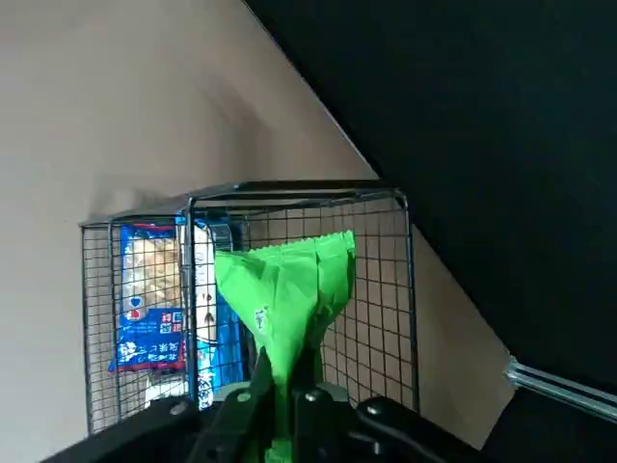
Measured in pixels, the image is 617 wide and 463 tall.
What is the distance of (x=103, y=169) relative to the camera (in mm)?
507

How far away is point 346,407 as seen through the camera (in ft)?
0.352

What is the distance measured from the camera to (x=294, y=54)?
627 millimetres

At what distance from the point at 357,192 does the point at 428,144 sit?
16.35 inches

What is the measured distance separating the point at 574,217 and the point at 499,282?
0.808 ft

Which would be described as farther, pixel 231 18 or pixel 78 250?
pixel 231 18

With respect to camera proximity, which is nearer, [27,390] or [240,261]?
[240,261]

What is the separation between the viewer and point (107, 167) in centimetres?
50.9

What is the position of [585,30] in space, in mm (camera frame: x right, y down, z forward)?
(246, -181, 331)

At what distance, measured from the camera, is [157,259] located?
0.496 metres

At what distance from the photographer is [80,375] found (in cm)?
49.2

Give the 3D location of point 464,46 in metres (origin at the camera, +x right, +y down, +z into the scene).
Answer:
(0.174, -0.210, 0.417)

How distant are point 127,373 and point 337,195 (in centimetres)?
46.8

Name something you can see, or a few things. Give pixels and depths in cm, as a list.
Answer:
- green chips (287, 299): 12.8 cm

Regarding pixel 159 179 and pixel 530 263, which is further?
pixel 530 263

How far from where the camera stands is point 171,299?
0.496 metres

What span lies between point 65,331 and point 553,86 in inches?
25.44

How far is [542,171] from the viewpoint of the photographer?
46.6cm
